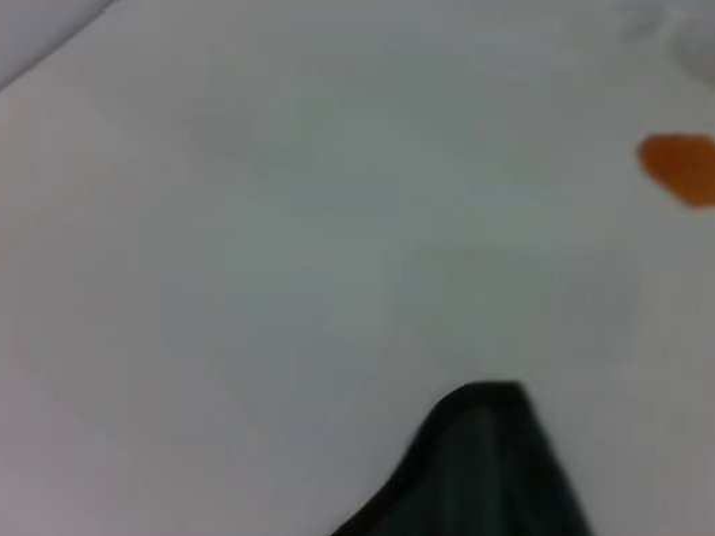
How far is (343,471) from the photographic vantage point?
0.30 m

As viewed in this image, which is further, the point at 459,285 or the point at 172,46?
the point at 172,46

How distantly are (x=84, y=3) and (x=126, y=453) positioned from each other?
0.945ft

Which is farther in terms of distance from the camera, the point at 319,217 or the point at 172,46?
the point at 172,46

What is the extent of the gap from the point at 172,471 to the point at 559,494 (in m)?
0.14

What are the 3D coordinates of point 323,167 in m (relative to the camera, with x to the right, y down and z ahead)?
(-0.016, -0.048, 0.396)

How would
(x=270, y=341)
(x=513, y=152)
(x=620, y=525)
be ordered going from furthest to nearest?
(x=513, y=152) > (x=270, y=341) > (x=620, y=525)

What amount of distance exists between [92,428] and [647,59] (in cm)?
33.8

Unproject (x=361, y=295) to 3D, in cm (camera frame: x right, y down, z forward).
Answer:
(0.2, 1.1, 34.8)

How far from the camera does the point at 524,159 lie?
1.312 ft

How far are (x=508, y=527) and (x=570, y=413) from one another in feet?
0.17

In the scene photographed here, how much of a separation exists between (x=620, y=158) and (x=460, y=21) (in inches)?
5.25

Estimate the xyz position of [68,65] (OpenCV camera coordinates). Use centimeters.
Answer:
(-15.5, -10.9, 44.7)

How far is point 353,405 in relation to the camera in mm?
314

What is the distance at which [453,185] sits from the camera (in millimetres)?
389

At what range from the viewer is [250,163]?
39.9cm

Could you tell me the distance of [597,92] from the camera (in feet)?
1.42

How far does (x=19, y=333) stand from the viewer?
1.103 feet

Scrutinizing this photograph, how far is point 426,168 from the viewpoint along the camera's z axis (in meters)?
0.40

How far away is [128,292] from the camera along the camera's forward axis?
1.143 ft

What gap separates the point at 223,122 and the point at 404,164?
9.6 cm

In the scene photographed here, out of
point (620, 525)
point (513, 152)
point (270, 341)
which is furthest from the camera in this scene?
point (513, 152)
